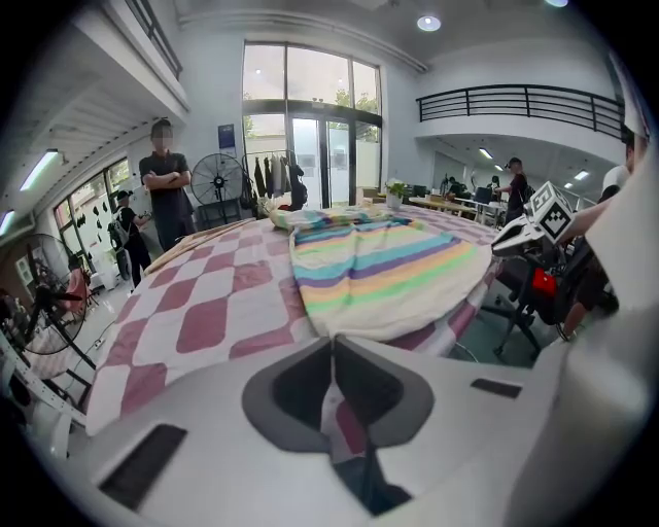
### Given 10 centimetres, is point (254, 324) nearer the camera than that?
no

### Which of these two is further from the camera: the floor fan at pixel (218, 180), point (202, 354)?
floor fan at pixel (218, 180)

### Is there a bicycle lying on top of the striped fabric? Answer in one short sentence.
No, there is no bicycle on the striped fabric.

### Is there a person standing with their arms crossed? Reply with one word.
Yes

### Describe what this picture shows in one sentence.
A gripper faces a table covered with a checkered cloth and a striped piece of fabric, in a bright, high-ceilinged room with several people and tall windows.

### Looking at this photo, what's the depth of point (223, 183) in centimetres? Round it. Number only.
185

